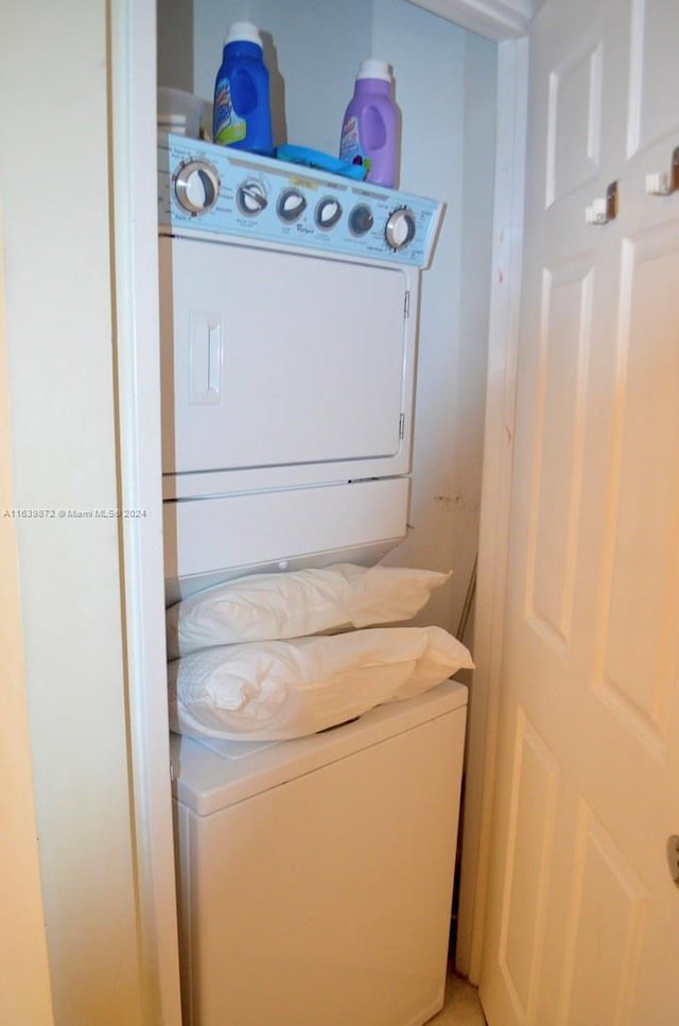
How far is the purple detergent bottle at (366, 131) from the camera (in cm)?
150.9
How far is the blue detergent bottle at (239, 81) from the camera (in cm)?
131.5
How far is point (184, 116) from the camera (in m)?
1.21
